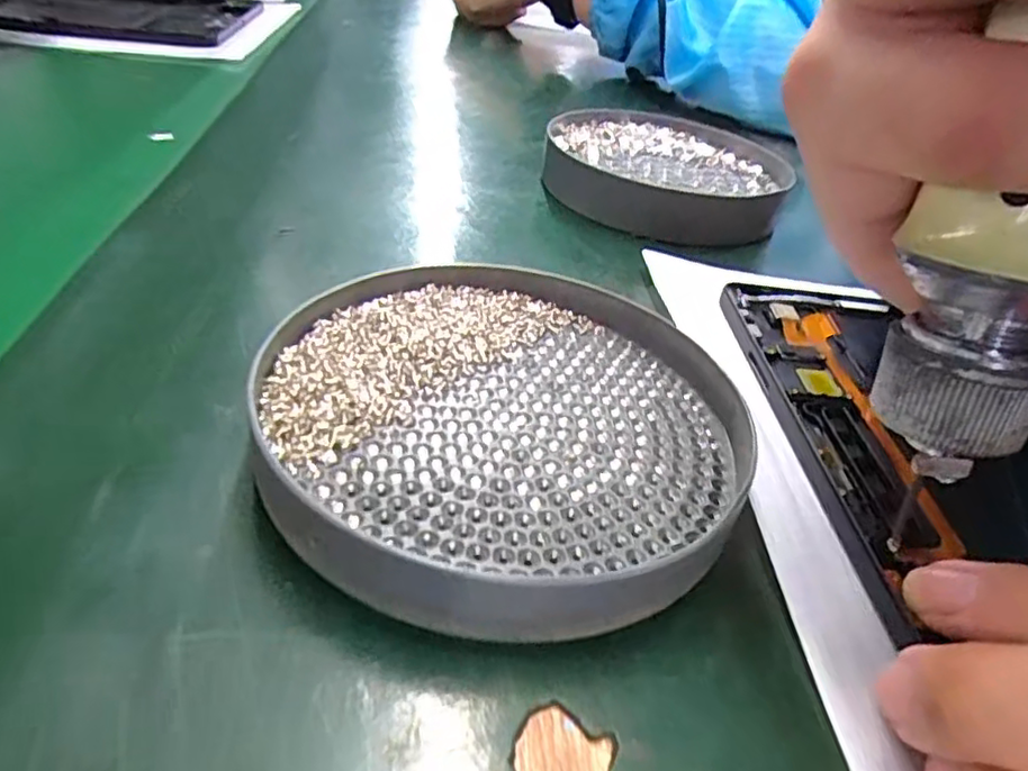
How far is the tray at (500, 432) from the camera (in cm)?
17.0
